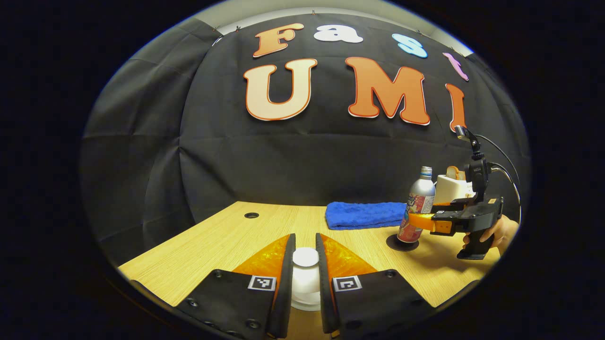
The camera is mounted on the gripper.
1. Based on this photo, what's the distance between the white teacup lid located at <305, 278> and the bottle located at <417, 205> (centimetres)?
30.6cm
2. Based on this photo, what's the distance between pixel <326, 122> and pixel <340, 134> (centimetres)?
7.2cm
3. Based on this photo, what's the distance between pixel <342, 252> and pixel <296, 189> (centimetres)?
51.7cm
4. Based on this photo, what's the distance between pixel <220, 265> and pixel <198, 96> (centimetres)?
78.5cm
5. Find the distance between the bottle located at <417, 205> and the camera. Use centimetres.
25.8cm
6. depth of the white teacup lid located at <305, 278>
Use centimetres.
8.1cm
7. i need the depth for pixel <317, 203>
Use centimetres.
62.7cm
